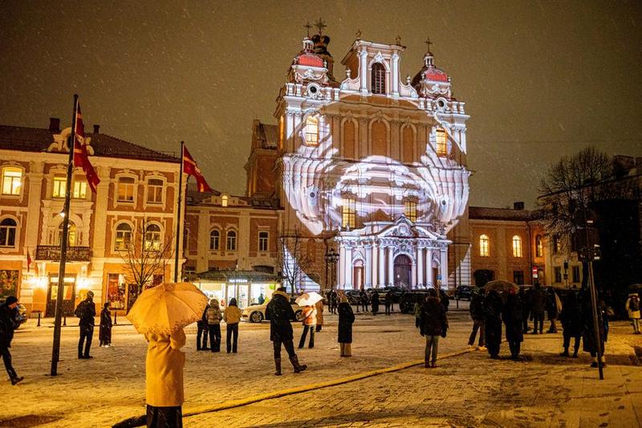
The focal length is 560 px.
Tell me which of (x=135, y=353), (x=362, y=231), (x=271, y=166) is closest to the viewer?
(x=135, y=353)

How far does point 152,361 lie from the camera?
620cm

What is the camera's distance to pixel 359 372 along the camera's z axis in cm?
1207

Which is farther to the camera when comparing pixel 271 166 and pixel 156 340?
pixel 271 166

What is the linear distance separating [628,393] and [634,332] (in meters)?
13.9

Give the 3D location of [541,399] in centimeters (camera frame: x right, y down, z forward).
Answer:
(361, 304, 925)

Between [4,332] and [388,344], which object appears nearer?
[4,332]

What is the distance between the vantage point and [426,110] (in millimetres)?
60688

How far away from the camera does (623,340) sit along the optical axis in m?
18.4

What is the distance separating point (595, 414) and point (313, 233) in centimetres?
4734

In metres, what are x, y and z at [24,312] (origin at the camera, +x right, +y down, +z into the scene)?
(-13.89, 4.62, 26.42)

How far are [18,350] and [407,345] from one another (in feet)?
38.7

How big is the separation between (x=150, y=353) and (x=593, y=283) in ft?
29.1

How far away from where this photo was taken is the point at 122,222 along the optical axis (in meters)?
36.1

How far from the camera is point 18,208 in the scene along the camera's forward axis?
34031 mm

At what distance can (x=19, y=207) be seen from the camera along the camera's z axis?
34.0 meters

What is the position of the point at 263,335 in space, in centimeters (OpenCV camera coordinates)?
(-223, 470, 2188)

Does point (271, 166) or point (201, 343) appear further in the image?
point (271, 166)

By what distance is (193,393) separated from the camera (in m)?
10.1

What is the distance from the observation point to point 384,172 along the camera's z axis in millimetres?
58281

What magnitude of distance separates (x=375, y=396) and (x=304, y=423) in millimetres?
2146

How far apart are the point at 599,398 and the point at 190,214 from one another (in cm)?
4675

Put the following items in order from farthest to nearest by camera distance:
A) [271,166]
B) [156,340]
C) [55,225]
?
[271,166] → [55,225] → [156,340]
